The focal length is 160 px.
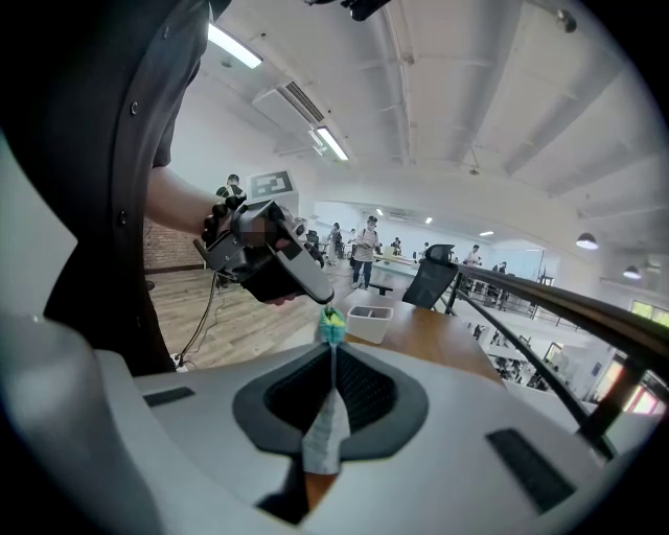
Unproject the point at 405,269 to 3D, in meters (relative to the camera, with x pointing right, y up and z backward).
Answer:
(1.053, -0.086, -2.217)

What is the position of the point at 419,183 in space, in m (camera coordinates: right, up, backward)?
(2.224, 2.079, -3.541)

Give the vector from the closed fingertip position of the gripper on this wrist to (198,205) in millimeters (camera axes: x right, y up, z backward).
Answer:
(-166, 127, -50)

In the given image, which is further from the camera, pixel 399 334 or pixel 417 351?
pixel 399 334

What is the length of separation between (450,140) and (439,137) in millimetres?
248

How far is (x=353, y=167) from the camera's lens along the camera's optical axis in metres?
4.115

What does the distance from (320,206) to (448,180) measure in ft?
12.422

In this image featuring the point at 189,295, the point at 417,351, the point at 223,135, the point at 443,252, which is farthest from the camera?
the point at 223,135

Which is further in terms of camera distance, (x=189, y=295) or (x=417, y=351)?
(x=189, y=295)

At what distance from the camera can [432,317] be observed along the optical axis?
0.657m

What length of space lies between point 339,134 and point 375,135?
806 mm

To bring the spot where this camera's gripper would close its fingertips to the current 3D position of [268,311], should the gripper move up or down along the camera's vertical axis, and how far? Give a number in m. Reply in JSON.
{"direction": "down", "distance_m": 0.553}

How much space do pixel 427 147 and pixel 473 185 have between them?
1.551 m

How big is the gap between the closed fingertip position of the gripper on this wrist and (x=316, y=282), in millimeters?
70

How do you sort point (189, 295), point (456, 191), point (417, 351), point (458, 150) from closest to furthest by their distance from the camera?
1. point (417, 351)
2. point (189, 295)
3. point (458, 150)
4. point (456, 191)

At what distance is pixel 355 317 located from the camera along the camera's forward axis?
0.428m

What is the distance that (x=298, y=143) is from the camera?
3.116m

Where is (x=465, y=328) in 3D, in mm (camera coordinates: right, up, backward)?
(590, -294, -555)

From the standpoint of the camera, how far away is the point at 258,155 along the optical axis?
9.396 ft

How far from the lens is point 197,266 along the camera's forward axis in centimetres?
245.4

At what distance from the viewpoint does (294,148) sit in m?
3.088

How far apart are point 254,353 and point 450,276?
1.636 meters

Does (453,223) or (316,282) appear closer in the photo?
(316,282)

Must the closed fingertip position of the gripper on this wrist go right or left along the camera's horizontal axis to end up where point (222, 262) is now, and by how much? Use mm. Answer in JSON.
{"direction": "left", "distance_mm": 122}

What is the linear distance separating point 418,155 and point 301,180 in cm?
320.8

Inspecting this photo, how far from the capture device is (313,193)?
468.9cm

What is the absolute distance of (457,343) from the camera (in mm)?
438
